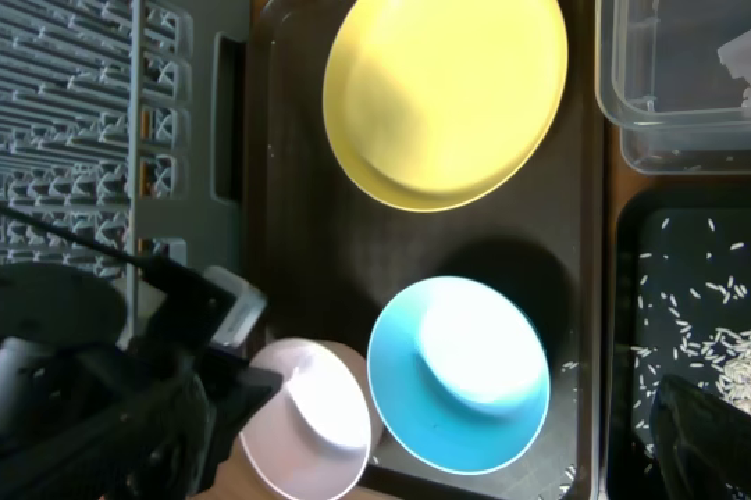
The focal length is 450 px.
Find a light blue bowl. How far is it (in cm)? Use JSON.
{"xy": [469, 429], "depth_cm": 30.6}
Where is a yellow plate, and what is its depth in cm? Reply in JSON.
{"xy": [447, 71], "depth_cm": 32.6}
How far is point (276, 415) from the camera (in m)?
0.369
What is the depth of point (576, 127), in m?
0.285
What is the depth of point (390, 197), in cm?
33.1
